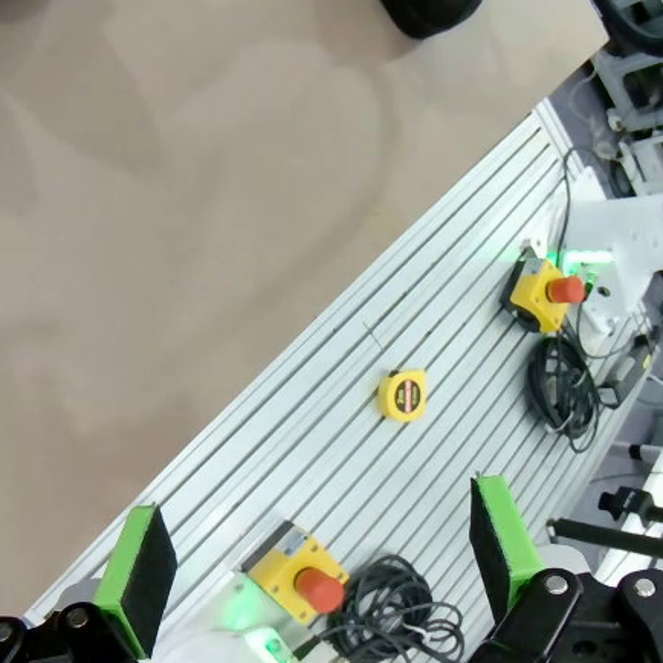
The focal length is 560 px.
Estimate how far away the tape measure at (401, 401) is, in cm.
64.0
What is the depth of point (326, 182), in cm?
44.5
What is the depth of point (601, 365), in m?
0.856
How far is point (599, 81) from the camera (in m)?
2.183
